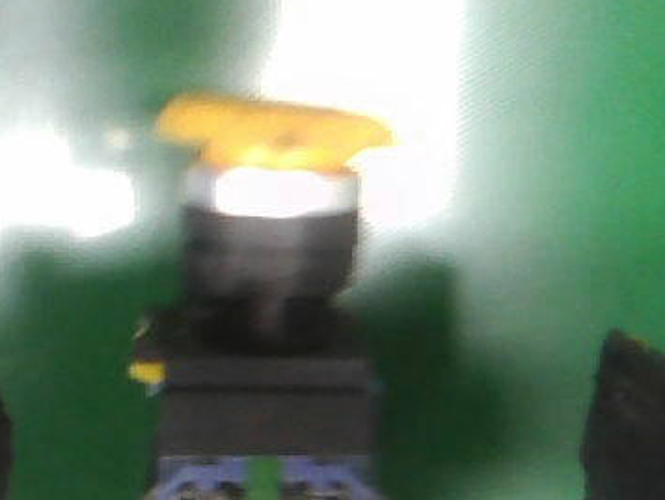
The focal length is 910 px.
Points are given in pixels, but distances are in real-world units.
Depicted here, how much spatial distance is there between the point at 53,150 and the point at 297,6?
5.0 cm

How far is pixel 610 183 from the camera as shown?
171 mm

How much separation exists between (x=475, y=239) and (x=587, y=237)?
21 mm

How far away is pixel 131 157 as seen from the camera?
0.528ft

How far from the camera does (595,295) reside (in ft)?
0.57

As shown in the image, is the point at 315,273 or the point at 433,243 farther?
the point at 433,243

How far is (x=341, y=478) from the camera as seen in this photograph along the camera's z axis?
13.5 cm

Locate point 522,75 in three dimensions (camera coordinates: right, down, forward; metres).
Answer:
(0.035, -0.032, 0.166)

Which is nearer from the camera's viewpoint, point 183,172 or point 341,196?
point 341,196

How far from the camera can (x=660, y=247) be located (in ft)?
0.57

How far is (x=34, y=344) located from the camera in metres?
0.17

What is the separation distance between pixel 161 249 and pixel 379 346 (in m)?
0.04

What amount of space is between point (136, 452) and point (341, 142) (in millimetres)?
71

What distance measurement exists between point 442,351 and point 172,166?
0.06m

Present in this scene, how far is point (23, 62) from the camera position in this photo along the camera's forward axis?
0.16 meters

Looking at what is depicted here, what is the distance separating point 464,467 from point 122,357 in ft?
0.22

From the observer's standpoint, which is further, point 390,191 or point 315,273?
point 390,191

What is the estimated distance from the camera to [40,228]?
0.16 meters

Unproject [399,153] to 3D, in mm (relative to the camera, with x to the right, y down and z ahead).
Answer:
(12, -18, 166)

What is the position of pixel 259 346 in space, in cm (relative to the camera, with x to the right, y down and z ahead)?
(-1.1, 1.4, 13.9)

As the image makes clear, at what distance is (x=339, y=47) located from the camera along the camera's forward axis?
162mm
